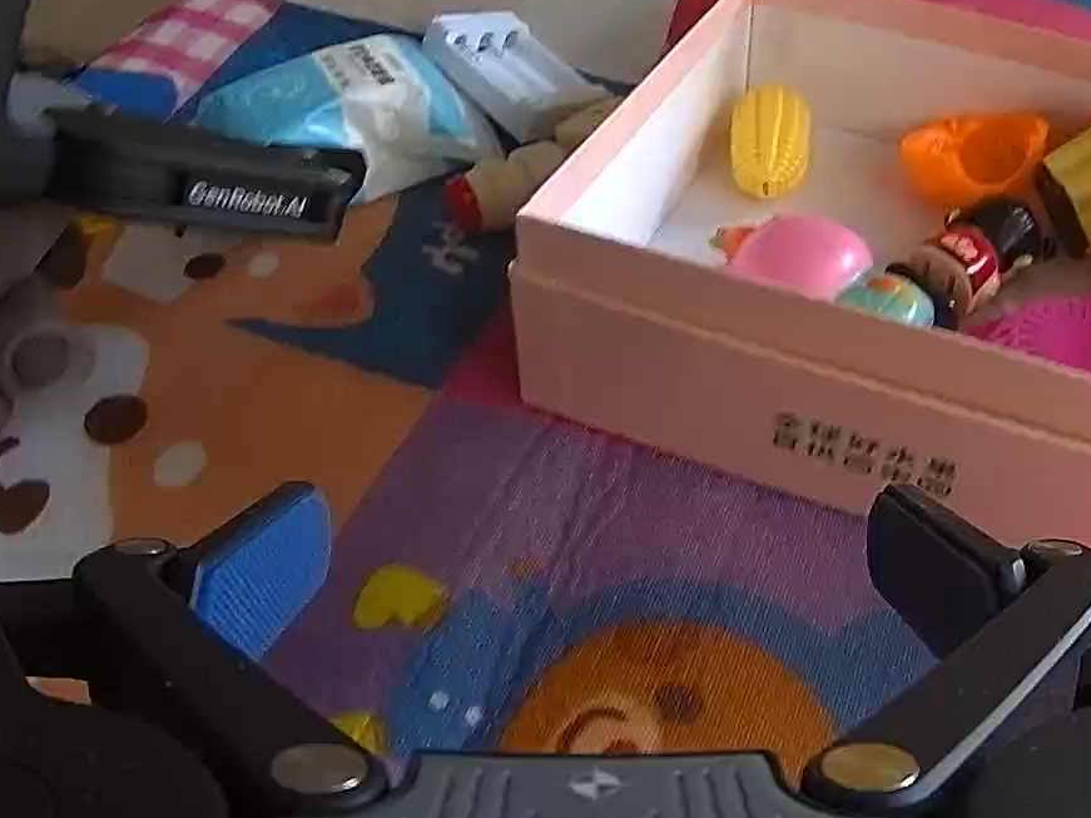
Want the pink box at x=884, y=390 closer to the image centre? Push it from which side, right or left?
right
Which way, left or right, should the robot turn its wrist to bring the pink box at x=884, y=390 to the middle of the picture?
right
